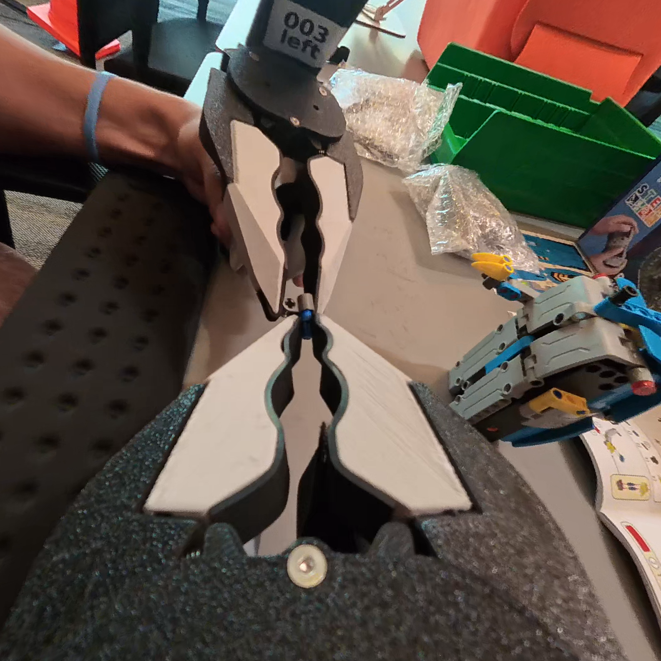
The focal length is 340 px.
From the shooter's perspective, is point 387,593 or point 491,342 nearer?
point 387,593

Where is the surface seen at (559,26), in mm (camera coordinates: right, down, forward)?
(309, -410, 508)

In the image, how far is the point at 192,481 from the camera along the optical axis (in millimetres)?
65

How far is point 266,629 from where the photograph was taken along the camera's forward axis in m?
0.042

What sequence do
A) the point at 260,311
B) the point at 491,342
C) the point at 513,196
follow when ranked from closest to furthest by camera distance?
the point at 491,342, the point at 260,311, the point at 513,196

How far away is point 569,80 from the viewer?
55.7 cm

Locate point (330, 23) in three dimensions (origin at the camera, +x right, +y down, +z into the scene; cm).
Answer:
(-0.1, -15.8, 18.6)

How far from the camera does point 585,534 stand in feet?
0.750

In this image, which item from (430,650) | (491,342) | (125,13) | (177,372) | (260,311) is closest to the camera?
(430,650)

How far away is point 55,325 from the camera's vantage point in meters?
0.184

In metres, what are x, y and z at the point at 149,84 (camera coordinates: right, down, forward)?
(-0.475, -0.635, 0.892)

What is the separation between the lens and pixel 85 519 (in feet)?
0.186

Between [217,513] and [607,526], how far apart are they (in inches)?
11.43

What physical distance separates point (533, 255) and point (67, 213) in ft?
4.731

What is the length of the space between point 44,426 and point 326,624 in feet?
0.583

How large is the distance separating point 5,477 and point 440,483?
184 millimetres

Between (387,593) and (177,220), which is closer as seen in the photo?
(387,593)

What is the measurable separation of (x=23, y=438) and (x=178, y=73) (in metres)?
1.074

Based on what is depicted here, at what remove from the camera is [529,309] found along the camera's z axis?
215 mm

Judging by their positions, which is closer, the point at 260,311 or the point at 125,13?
the point at 260,311

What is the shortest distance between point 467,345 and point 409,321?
0.056 meters

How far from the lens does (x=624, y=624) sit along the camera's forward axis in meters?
0.200

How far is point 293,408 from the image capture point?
8.68 inches
